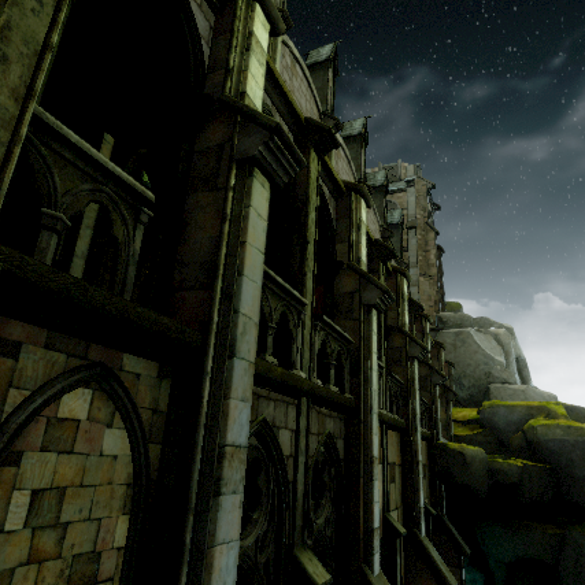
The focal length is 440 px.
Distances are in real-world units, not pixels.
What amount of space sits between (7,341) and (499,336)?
4025 centimetres

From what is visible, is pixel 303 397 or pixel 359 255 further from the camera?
pixel 359 255

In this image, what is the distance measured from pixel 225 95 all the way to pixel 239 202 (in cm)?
160

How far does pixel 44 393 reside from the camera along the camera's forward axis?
9.99ft

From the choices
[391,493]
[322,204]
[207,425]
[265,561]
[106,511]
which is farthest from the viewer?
[391,493]

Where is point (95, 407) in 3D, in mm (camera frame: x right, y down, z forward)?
(-1666, 965, 3552)

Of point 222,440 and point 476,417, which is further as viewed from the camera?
point 476,417

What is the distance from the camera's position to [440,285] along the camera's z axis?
141ft

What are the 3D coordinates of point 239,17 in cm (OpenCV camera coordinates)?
(-81, -411, 631)

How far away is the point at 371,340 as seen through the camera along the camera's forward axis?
33.9 ft

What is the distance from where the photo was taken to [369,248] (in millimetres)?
14488

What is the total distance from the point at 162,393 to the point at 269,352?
7.60 feet

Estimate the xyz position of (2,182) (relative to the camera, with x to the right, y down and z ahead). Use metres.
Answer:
(-2.00, -0.75, 2.76)

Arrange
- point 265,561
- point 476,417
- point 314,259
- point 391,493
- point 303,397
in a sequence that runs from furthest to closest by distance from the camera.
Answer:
1. point 476,417
2. point 391,493
3. point 314,259
4. point 303,397
5. point 265,561

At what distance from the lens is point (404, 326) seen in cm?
1627

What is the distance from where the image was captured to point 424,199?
41683 millimetres

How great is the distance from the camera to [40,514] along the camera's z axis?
9.97 ft

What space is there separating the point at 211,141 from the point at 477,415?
27697 mm

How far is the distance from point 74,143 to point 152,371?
2.23m

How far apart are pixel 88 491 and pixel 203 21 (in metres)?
6.23

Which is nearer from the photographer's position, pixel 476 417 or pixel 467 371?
pixel 476 417

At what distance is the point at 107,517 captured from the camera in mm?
3612

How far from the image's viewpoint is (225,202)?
16.7 ft
